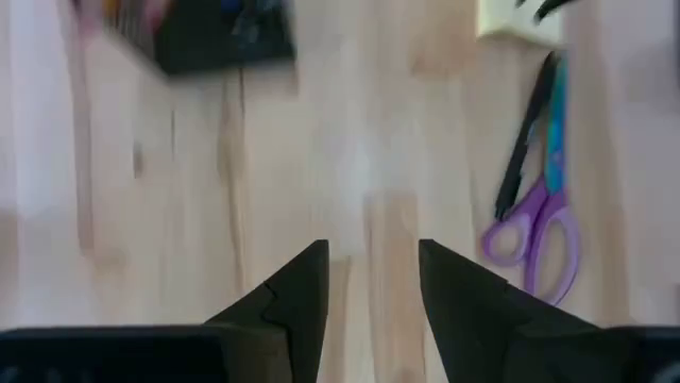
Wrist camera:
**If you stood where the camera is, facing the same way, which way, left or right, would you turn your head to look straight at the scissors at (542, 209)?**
Right

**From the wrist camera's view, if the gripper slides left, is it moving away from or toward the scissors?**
Away from

